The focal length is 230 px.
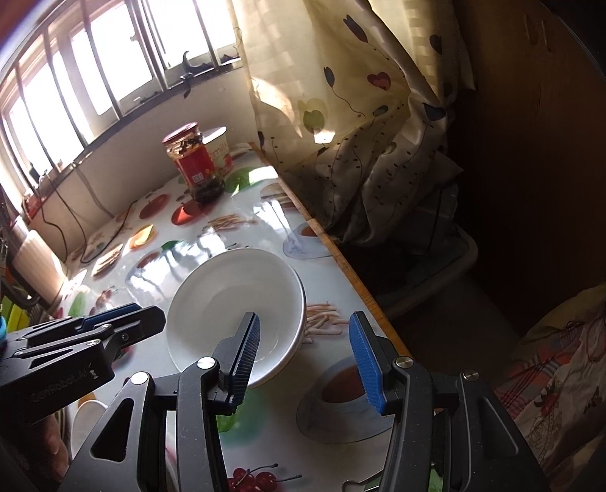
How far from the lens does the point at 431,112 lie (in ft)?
1.007

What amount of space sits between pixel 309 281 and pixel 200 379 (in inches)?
6.34

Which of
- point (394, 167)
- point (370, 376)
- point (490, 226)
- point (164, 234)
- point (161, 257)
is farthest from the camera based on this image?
point (490, 226)

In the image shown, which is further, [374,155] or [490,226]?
[490,226]

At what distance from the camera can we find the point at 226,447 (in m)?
0.134

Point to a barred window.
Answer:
[113,68]

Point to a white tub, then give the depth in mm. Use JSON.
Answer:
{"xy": [220, 151], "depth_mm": 391}

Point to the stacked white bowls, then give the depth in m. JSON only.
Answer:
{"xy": [235, 303], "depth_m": 0.178}

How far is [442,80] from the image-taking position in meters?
0.409

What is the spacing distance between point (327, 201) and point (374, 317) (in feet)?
1.118

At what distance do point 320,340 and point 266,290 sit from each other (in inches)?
2.40

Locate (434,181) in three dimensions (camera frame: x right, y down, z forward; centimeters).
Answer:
(34.2, -19.7, 51.2)

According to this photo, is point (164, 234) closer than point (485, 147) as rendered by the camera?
Yes

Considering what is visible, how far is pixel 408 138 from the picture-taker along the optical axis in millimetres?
352

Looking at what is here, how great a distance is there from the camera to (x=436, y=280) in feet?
1.802

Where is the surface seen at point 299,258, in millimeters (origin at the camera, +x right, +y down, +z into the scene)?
(-3, 1, 240)

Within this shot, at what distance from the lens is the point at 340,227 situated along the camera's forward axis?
0.502 meters

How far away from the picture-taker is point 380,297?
54.1 cm

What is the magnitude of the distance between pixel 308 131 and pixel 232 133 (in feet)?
0.792

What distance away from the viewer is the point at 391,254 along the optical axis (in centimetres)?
55.2
